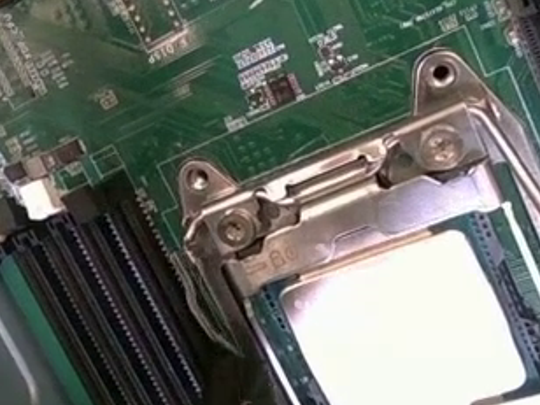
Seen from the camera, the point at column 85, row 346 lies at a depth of 0.18m.
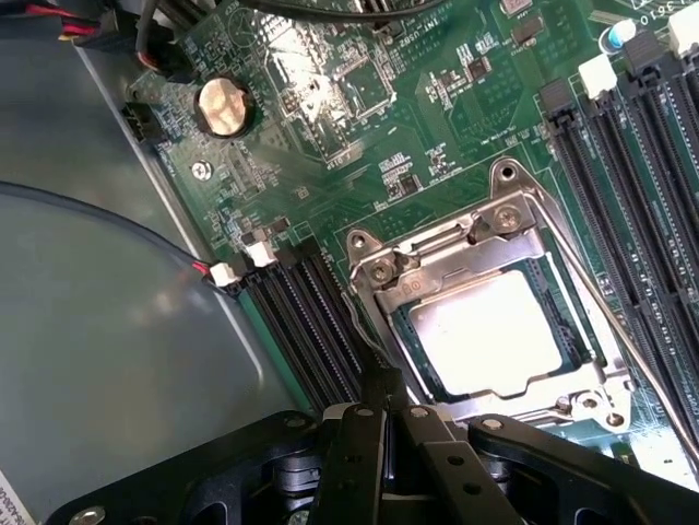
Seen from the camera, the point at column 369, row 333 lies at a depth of 0.17m.
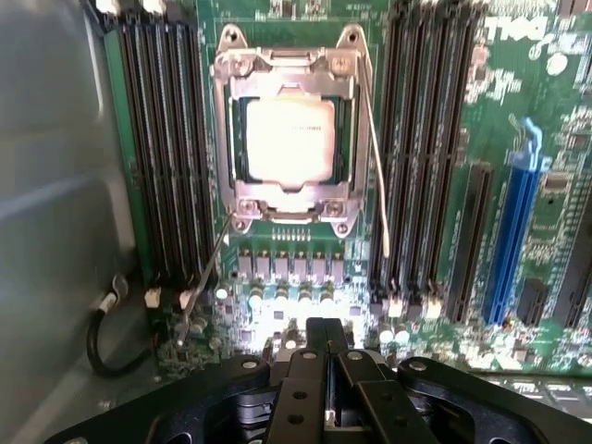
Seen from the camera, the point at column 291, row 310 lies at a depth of 0.22m.
